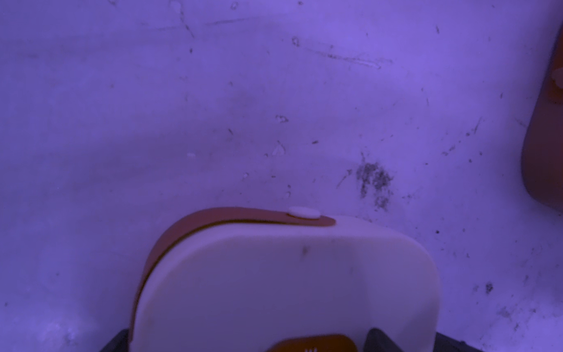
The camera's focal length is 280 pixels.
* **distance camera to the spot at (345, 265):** 0.089 m
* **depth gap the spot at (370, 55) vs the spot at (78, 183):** 0.037 m
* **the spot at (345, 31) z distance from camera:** 0.113 m
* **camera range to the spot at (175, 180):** 0.092 m
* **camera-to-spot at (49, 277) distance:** 0.080 m
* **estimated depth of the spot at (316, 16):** 0.107 m
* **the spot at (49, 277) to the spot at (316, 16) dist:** 0.124 m
